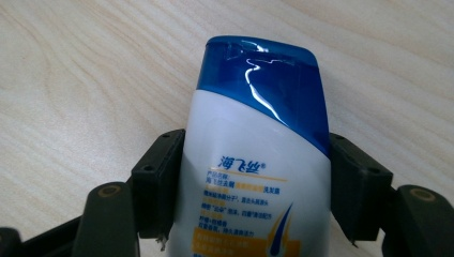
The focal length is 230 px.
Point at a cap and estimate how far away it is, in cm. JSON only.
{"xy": [262, 85], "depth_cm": 6.5}
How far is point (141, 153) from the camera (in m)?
0.108
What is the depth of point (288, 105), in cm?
6.5
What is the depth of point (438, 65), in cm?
11.0
